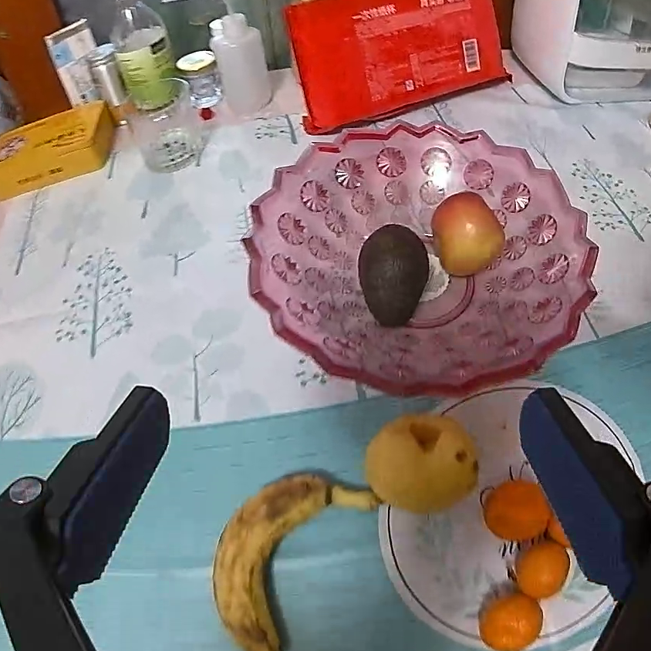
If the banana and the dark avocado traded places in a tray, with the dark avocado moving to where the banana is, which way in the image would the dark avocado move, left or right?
left
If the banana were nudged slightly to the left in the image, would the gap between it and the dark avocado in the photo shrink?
no
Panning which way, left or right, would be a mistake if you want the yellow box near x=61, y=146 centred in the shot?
right
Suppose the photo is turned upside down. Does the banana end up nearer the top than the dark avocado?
yes
